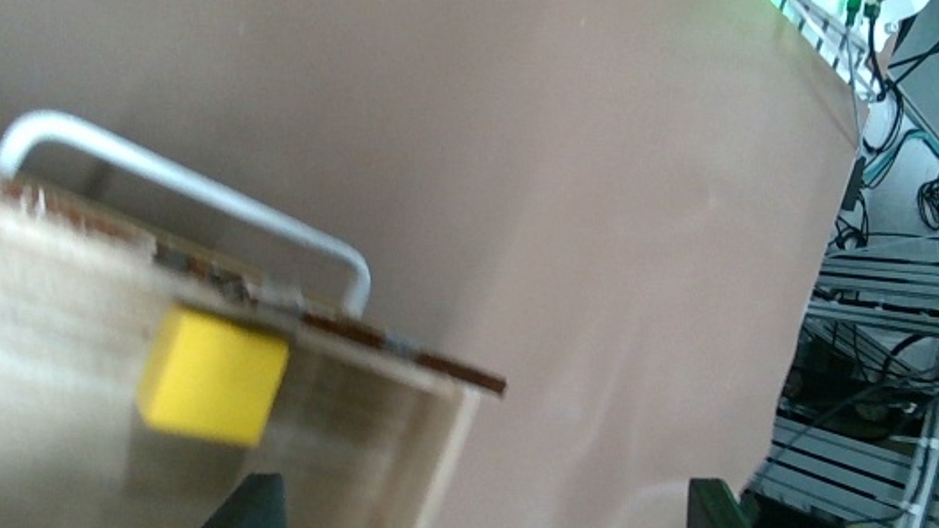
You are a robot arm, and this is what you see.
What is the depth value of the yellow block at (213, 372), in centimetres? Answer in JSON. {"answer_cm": 30.6}
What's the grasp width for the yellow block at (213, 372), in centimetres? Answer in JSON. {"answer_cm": 5.8}
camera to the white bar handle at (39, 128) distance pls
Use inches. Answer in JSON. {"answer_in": 15.6}
